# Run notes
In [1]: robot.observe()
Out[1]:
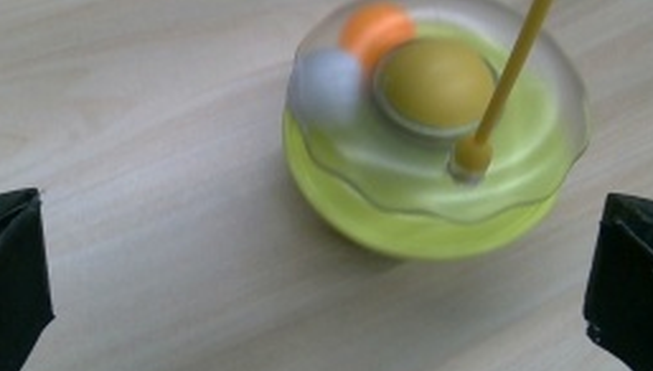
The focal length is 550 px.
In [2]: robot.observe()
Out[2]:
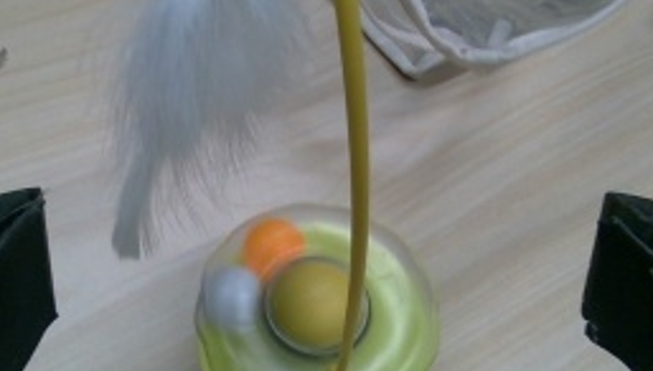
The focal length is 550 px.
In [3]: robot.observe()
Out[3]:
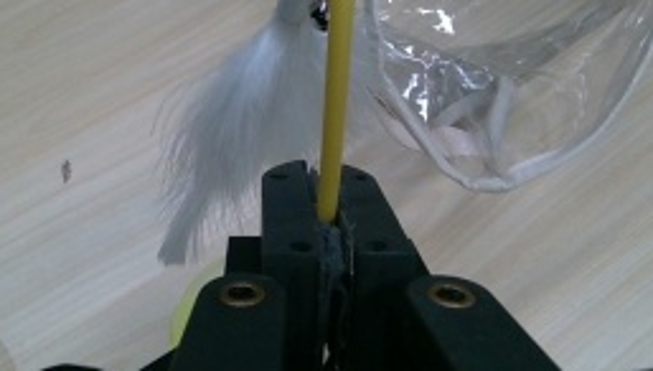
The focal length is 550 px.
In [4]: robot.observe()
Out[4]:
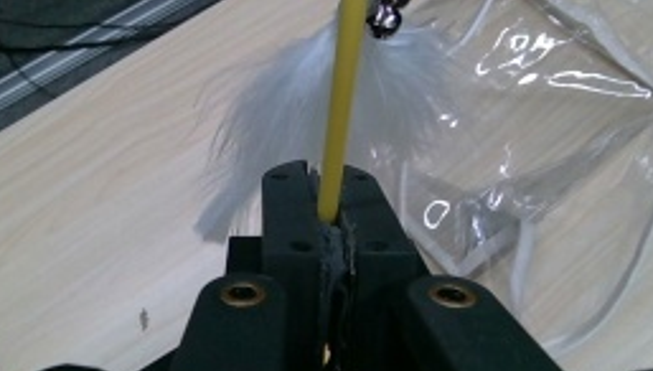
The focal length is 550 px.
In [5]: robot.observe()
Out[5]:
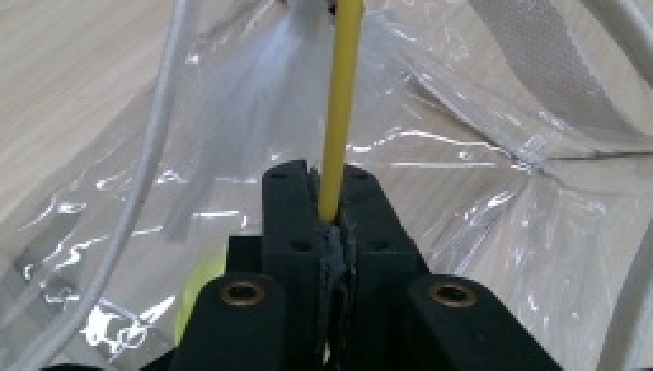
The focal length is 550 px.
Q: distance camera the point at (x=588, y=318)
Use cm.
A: 30.8 centimetres
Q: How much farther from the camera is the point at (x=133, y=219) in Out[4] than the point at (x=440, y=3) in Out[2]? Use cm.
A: 7.1 centimetres
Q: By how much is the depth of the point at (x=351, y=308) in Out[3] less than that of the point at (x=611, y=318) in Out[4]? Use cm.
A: 32.2 centimetres
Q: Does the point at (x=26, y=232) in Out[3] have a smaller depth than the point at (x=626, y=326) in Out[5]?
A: nope
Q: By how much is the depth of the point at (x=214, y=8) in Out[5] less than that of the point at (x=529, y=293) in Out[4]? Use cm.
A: 6.5 centimetres
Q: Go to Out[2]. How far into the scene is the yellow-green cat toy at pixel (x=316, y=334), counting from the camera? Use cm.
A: 18.3 centimetres
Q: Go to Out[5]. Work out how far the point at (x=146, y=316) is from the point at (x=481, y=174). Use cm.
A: 20.4 centimetres
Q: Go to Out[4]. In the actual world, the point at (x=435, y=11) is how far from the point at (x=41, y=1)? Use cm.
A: 118.8 centimetres
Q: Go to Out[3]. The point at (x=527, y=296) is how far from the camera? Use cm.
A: 33.8 centimetres
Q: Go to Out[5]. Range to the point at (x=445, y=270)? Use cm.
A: 30.8 centimetres
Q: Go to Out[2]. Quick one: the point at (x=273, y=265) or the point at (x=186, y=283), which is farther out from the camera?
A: the point at (x=186, y=283)
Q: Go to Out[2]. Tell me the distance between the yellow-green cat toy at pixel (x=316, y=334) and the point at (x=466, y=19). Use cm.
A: 24.8 centimetres
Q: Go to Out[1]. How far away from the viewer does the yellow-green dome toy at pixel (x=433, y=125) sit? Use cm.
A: 15.2 centimetres
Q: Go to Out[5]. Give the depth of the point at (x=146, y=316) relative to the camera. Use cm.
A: 27.7 centimetres
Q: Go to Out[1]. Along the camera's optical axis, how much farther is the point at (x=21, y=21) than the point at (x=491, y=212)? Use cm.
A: 6.6 centimetres
